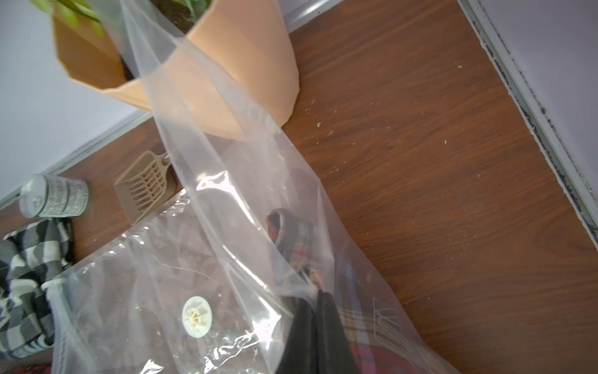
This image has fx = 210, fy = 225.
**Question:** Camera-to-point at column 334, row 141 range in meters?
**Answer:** around 0.307 metres

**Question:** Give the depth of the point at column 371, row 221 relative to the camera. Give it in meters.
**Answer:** around 0.273 metres

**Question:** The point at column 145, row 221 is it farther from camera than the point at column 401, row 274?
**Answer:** yes

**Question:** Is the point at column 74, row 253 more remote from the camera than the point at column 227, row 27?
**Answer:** yes

